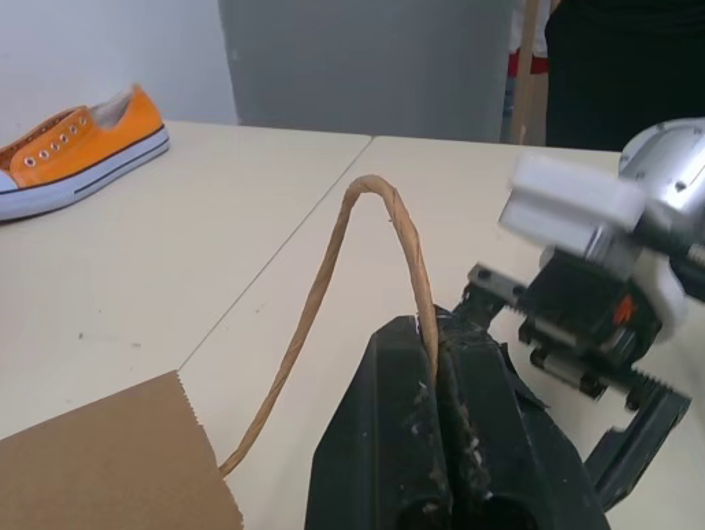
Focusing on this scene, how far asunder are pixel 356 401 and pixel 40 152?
688 millimetres

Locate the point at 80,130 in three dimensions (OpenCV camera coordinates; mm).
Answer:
(-327, -162, 684)

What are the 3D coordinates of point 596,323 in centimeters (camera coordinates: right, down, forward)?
(8.9, 2.1, 19.3)

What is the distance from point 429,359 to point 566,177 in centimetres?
13.4

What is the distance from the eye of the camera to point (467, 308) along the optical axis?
9.49 inches

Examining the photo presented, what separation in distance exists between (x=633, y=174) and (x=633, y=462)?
0.387 feet

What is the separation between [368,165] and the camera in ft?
2.248

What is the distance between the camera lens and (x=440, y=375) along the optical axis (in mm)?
72

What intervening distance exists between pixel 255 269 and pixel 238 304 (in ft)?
0.171

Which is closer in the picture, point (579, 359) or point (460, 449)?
point (460, 449)

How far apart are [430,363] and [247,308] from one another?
0.384m

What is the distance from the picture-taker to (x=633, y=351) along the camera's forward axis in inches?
8.36

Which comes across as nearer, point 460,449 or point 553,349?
point 460,449

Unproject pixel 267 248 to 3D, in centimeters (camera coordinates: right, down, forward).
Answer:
(-7.8, -1.5, 51.7)

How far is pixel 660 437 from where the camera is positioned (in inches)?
7.77

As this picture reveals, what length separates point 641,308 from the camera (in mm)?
213

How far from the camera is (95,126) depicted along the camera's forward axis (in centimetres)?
70.3

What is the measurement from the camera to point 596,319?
19.3cm

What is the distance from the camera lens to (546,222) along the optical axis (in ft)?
0.621

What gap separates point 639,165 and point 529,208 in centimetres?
7.4
